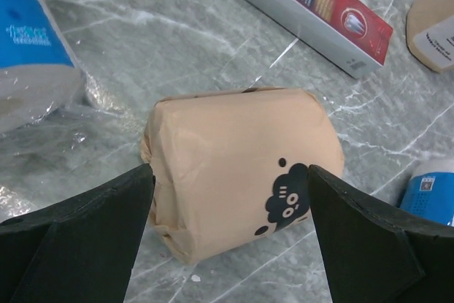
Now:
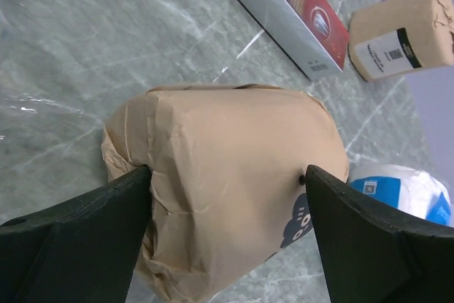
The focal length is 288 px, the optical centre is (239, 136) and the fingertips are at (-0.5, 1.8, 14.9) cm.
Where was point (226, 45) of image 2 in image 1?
[259, 57]
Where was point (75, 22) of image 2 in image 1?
[136, 58]
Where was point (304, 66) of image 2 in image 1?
[344, 66]
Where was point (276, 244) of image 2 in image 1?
[261, 217]
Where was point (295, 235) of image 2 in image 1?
[284, 212]
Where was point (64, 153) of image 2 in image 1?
[130, 149]
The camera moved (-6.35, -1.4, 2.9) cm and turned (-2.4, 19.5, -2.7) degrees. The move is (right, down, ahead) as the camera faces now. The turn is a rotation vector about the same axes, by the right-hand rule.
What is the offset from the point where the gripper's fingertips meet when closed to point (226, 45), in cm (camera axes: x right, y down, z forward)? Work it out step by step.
Same point in image 1: (259, 57)
Lens distortion: small
Without the rotation = (259, 57) rotated by (2.4, -19.5, 2.7) degrees = (163, 40)
Shift in x = 163 - 226 = -63 px
Pixels from centre = 163 - 239 = -76 px
Depth = (focal length * move right - pixels from centre * move ahead) / shift = (288 * (-6.35) - (-76) * 2.9) / (-63) = (-1828.8 - (-220.4)) / (-63) = -1608.4 / (-63) = 25.5 cm
Right of the camera = (x - centre x) * depth / focal length = (226 - 239) * 25.5 / 288 = -1.2 cm
Down from the camera = (y - centre y) * depth / focal length = (45 - 136) * 25.5 / 288 = -8.1 cm
From the fingertips = (right, down, depth) - fingertips = (-1.2, -8.1, 25.5) - (-0.5, 1.8, 14.9) = (-0.7, -9.9, 10.6) cm
Is that point where the fingertips would close? no
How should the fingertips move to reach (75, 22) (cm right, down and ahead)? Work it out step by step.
Same point in image 1: (136, 58)
Lens distortion: small
Without the rotation = (136, 58) rotated by (2.4, -19.5, 2.7) degrees = (7, 18)
Shift in x = 7 - 75 = -68 px
Pixels from centre = 7 - 239 = -232 px
Depth = (focal length * move right - pixels from centre * move ahead) / shift = (288 * (-6.35) - (-232) * 2.9) / (-68) = (-1828.8 - (-672.8)) / (-68) = -1156 / (-68) = 17.0 cm
Right of the camera ≈ -9.8 cm
Down from the camera ≈ -6.9 cm
From the fingertips = (right, down, depth) - fingertips = (-9.8, -6.9, 17.0) - (-0.5, 1.8, 14.9) = (-9.3, -8.7, 2.1) cm
Is that point where the fingertips would close? no
